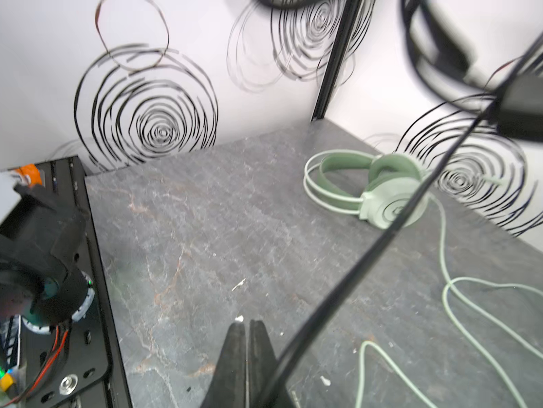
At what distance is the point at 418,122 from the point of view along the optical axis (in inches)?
25.29

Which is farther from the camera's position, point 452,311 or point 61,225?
point 452,311

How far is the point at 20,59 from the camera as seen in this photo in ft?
1.014

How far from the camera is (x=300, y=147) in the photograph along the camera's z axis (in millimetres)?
622

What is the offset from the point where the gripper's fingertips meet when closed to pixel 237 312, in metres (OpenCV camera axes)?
(-0.034, 0.084, 0.205)

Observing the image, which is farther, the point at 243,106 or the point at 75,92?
the point at 243,106

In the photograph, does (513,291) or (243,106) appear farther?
(243,106)

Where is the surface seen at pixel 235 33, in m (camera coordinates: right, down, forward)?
(-0.085, -0.357, 0.501)

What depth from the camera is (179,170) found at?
46.6cm

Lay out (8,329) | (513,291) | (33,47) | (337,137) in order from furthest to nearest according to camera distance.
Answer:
(337,137), (513,291), (33,47), (8,329)

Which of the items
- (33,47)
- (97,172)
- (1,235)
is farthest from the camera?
(97,172)

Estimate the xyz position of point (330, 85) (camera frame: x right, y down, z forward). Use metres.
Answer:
(0.186, -0.362, 0.766)

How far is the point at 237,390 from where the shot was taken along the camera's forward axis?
60 millimetres

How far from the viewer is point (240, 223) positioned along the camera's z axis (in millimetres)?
402

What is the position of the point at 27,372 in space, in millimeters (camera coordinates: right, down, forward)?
(-248, 161, 203)

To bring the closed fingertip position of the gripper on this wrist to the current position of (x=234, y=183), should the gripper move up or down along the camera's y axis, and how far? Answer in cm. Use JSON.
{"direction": "up", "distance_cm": 8.9}

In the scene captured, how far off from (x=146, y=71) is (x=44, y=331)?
43.5 centimetres

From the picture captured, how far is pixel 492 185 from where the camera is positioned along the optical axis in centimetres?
57.0

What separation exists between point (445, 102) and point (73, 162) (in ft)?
2.763

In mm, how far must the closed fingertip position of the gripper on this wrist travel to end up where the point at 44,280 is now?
194

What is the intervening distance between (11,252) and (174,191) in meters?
0.280

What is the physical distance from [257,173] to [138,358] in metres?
0.371

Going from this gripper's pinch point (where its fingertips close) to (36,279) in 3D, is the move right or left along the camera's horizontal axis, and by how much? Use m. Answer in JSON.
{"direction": "left", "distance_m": 0.182}

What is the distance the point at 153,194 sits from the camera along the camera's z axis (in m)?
0.406

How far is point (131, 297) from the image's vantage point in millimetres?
280

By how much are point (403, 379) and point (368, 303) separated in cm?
8.5

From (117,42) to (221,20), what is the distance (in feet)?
0.701
